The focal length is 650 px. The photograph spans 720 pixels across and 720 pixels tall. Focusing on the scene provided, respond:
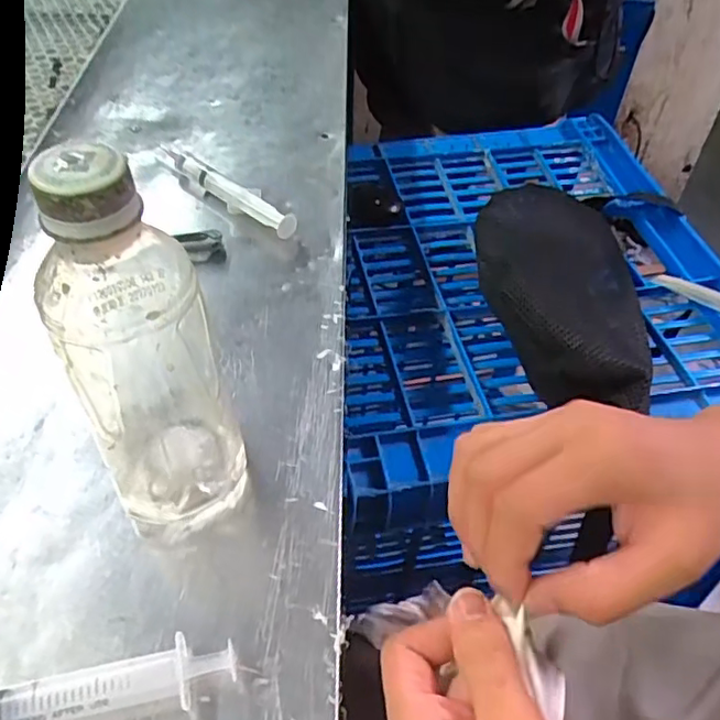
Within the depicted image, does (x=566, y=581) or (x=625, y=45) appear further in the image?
(x=625, y=45)

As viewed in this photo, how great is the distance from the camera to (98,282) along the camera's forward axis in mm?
209

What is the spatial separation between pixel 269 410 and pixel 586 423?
167 mm

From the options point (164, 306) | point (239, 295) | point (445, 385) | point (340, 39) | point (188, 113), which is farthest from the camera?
point (340, 39)

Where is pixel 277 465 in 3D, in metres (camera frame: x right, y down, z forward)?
(-0.042, 0.053, 0.331)

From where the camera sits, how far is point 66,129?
518 millimetres

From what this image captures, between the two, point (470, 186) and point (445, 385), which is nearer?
point (445, 385)

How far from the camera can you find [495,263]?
0.504 meters

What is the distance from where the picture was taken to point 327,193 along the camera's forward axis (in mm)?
495

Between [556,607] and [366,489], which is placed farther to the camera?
[366,489]

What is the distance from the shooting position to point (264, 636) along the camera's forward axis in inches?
10.79

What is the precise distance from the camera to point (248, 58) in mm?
652

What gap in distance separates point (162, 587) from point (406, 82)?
73.7 cm

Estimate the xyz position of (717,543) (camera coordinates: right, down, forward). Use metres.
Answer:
(0.137, 0.070, 0.249)

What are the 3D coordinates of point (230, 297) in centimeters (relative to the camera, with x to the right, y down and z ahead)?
(-8.2, -4.0, 41.3)

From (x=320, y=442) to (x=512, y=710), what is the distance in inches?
6.09

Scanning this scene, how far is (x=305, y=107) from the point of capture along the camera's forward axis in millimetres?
578

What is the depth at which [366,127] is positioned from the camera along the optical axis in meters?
1.441

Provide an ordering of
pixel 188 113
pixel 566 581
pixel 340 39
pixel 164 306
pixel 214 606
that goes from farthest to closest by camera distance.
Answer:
pixel 340 39 > pixel 188 113 > pixel 214 606 > pixel 566 581 > pixel 164 306

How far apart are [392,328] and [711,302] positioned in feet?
0.932

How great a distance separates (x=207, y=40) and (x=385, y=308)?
0.354m

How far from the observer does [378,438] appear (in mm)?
467

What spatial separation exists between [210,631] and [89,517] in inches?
3.25
